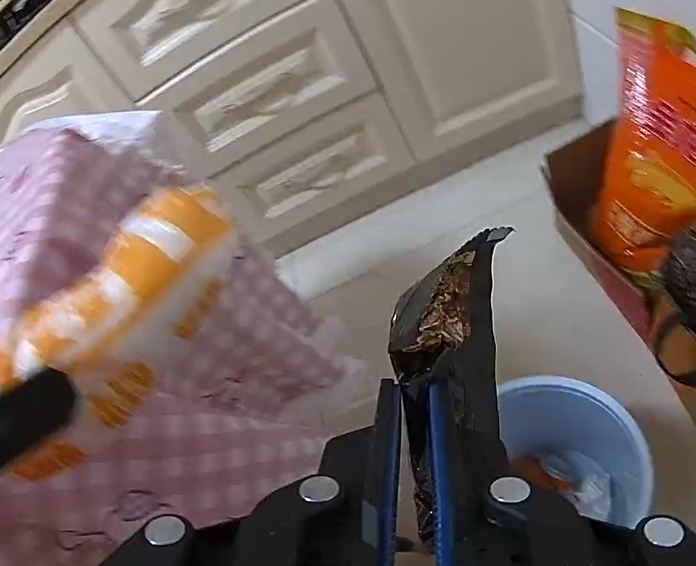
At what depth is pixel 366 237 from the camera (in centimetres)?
112.8

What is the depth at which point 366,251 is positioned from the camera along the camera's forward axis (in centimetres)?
110.8

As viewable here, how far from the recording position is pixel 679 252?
48.8 cm

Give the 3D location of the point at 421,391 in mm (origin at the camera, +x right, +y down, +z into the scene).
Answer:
(17, 26, 117)

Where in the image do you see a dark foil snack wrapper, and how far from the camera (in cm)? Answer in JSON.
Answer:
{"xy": [452, 337], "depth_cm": 12.3}

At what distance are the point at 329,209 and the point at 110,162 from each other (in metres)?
0.776

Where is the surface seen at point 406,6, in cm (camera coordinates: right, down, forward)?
(9.0, -48.6, 77.6)

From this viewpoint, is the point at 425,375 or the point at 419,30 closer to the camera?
the point at 425,375

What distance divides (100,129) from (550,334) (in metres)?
0.770

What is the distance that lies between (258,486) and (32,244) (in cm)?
20.6

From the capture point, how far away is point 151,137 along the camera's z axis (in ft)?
1.681

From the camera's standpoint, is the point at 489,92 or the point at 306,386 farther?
the point at 489,92

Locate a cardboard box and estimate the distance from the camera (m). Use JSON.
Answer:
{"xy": [580, 176], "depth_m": 0.805}

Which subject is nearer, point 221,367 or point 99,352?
point 99,352

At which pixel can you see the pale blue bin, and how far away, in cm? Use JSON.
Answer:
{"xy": [580, 425], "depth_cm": 57.5}

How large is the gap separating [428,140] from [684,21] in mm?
602

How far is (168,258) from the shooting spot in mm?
144

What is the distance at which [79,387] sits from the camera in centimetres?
12.9

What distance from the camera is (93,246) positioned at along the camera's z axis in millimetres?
270

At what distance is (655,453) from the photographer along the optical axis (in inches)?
24.85

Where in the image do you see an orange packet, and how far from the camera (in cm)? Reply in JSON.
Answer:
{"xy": [677, 160], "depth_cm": 56.1}
